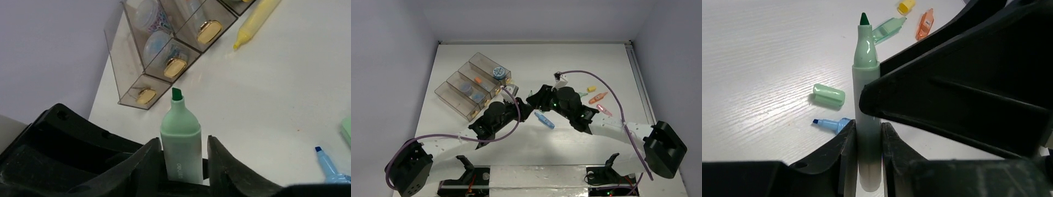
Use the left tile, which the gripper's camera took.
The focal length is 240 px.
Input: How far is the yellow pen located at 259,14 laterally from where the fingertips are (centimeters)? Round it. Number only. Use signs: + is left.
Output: -10
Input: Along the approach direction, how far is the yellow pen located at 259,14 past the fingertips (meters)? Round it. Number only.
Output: 0.22
